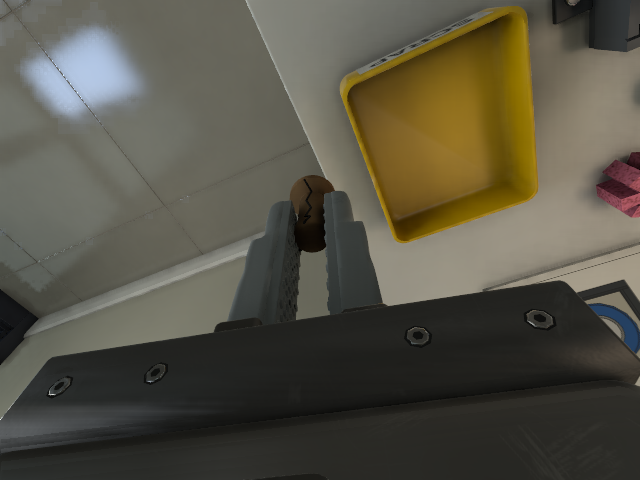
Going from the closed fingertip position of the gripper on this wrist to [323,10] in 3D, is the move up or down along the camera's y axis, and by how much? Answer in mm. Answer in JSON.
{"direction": "up", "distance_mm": 134}

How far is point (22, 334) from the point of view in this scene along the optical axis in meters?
1.35

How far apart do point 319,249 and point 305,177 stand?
0.04m

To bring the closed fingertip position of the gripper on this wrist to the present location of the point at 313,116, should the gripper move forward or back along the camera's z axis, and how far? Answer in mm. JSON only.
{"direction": "forward", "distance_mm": 91}

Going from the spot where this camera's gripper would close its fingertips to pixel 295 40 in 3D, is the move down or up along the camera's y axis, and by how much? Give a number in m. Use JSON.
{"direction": "up", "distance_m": 0.121}

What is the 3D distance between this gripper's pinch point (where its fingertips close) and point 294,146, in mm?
916

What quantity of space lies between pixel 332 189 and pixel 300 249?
40 mm

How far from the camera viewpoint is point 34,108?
95.1cm

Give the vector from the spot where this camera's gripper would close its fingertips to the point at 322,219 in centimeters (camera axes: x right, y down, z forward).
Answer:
(0.5, 0.3, -1.6)

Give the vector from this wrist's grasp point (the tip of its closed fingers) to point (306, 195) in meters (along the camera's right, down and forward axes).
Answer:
(-0.003, -0.010, 0.004)

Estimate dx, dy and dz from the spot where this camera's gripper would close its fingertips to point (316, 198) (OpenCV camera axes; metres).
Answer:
(0.002, -0.008, 0.000)

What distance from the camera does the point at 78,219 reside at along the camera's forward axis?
115.7 centimetres

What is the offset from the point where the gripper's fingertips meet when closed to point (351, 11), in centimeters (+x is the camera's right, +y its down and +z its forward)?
(2.4, -13.4, 5.6)

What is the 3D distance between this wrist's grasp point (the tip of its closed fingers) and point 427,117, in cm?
14.5

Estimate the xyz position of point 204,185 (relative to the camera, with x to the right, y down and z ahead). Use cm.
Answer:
(-38.6, -18.2, 109.0)

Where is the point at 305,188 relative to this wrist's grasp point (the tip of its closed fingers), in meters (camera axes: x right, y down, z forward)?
(-0.003, -0.013, 0.007)

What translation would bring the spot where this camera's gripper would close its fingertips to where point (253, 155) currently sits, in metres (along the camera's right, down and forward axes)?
(-0.207, -0.257, 0.883)

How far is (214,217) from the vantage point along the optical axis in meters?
1.16

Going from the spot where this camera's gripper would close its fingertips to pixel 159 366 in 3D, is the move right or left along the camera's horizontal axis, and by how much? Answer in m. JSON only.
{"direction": "left", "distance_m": 0.028}
